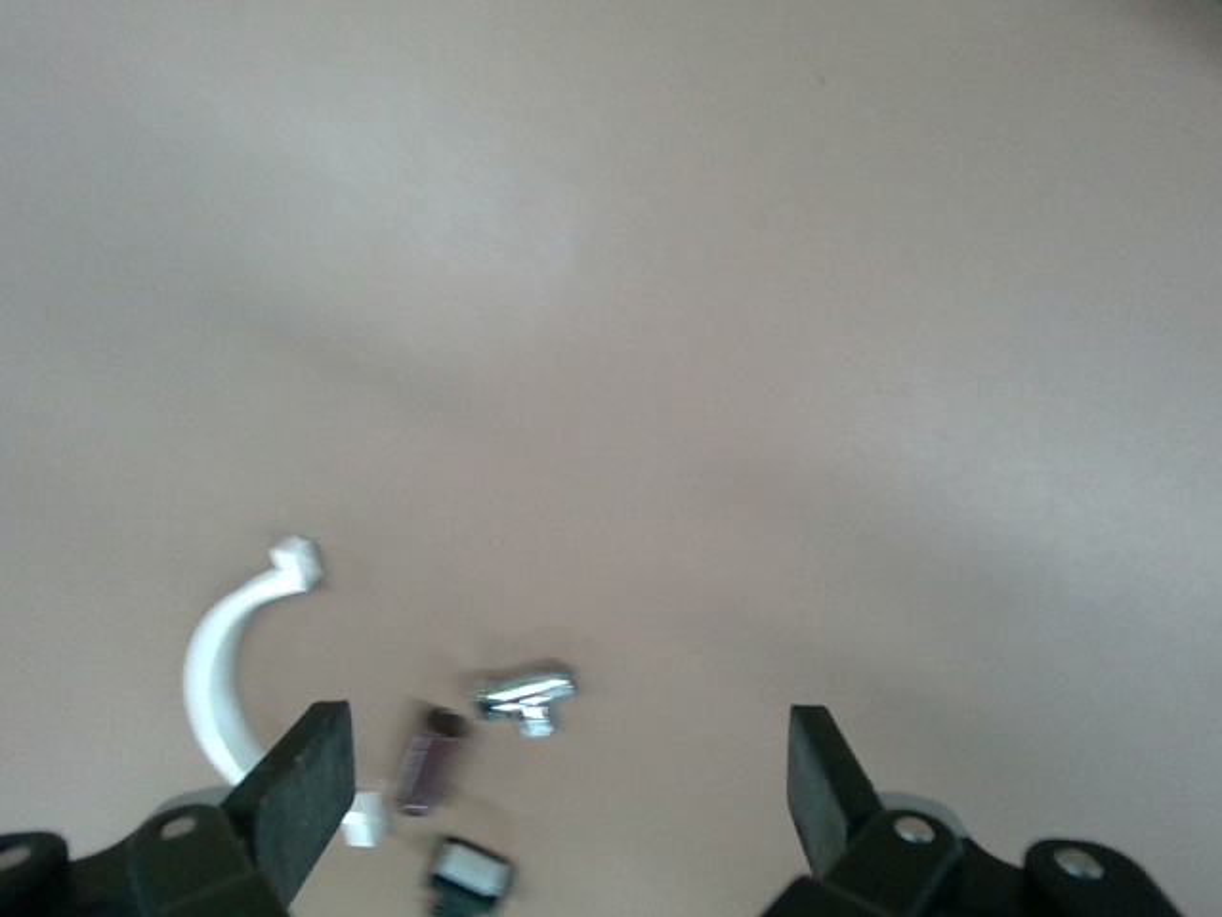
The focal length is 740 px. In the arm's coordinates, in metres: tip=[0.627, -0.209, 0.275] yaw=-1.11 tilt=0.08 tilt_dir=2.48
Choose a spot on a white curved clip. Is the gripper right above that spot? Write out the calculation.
White curved clip: pixel (220, 660)
Spot straight below the gripper: (633, 514)
Error right in the image ≈ -0.265 m
Error up in the image ≈ -0.093 m
Image right, in the arm's axes = (cos(yaw), sin(yaw)) = (cos(-1.11), sin(-1.11)) = (0.445, -0.896)
Image up, in the arm's axes = (-sin(yaw), cos(yaw)) = (0.896, 0.445)
Move = error right × image right + error up × image up = -0.265 × (0.445, -0.896) + (-0.093) × (0.896, 0.445) = (-0.201, 0.196) m
Target = tip + move = (0.627, -0.209) + (-0.201, 0.196) = (0.426, -0.013) m
Length of the move = √((-0.201)² + 0.196²) = 0.281 m
Lined up (within 0.02 m)? 0.281 ≥ 0.02, so no
